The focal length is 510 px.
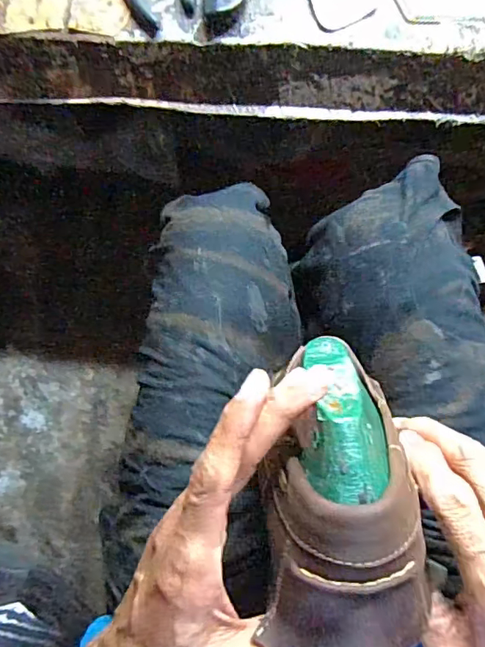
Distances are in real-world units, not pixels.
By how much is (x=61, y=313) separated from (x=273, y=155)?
0.522 meters

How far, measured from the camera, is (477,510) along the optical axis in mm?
254

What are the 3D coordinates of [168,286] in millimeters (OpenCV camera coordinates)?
(-63, -31, 431)

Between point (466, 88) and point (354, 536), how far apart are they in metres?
0.400

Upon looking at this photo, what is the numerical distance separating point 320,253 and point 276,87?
15.3 centimetres

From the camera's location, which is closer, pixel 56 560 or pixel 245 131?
pixel 245 131

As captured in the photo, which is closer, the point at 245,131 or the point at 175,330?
the point at 175,330

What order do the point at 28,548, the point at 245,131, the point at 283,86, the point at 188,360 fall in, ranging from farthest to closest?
the point at 28,548 > the point at 245,131 > the point at 283,86 > the point at 188,360

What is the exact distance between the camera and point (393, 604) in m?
0.225

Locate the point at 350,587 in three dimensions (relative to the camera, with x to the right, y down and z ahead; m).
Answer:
(0.046, 0.114, 0.218)

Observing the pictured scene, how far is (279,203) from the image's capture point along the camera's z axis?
0.665 metres

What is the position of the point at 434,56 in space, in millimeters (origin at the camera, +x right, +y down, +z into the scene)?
(155, -216, 410)

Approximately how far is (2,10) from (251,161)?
11.88 inches

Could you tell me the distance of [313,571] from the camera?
0.736ft

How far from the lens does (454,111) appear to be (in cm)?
45.3

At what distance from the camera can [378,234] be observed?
419 millimetres

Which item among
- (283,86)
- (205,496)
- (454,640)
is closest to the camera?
(205,496)

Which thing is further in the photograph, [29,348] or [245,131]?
[29,348]

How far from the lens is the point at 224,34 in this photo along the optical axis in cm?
41.8

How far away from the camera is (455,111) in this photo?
45.2 centimetres

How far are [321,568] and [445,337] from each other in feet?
0.773

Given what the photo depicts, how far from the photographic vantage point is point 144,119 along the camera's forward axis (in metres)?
0.570

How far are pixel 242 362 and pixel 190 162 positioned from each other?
1.016ft
